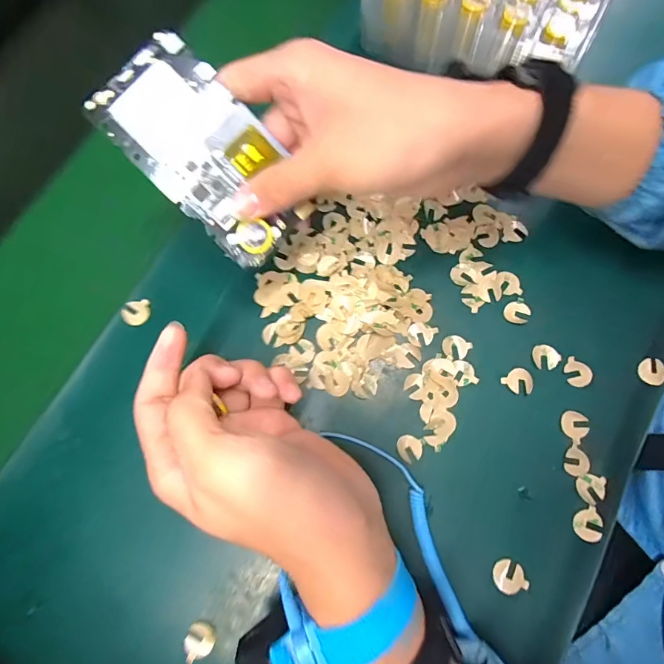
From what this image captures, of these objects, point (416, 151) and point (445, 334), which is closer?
point (416, 151)

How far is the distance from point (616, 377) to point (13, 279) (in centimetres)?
48.1

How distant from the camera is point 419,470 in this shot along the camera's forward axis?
0.914 ft

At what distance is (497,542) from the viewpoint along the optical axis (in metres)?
0.268

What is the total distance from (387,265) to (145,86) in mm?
188

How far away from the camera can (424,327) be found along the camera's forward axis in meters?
0.305

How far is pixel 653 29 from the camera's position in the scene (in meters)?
0.441

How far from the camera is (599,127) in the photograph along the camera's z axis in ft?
0.737

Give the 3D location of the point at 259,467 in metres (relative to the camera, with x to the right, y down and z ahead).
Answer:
(-0.031, 0.057, 0.183)

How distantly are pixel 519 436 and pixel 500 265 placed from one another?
12.1cm

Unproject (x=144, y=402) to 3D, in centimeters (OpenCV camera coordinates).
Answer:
(-10.2, 3.8, 23.4)

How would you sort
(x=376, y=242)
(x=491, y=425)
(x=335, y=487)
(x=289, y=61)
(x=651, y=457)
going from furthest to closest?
1. (x=651, y=457)
2. (x=376, y=242)
3. (x=491, y=425)
4. (x=289, y=61)
5. (x=335, y=487)

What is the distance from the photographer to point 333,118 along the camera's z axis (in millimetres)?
208

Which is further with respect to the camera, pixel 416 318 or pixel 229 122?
pixel 416 318

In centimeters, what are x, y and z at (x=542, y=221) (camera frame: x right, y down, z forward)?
(15.5, -8.2, 31.9)

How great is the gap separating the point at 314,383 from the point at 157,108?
191 mm

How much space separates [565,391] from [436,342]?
89mm

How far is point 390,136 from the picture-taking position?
20.4cm

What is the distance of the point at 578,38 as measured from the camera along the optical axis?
299 mm

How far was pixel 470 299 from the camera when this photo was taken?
1.017 ft

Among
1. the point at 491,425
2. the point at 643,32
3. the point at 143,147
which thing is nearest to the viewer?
the point at 143,147

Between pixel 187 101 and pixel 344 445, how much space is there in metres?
0.228

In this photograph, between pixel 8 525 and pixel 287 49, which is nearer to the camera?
pixel 287 49
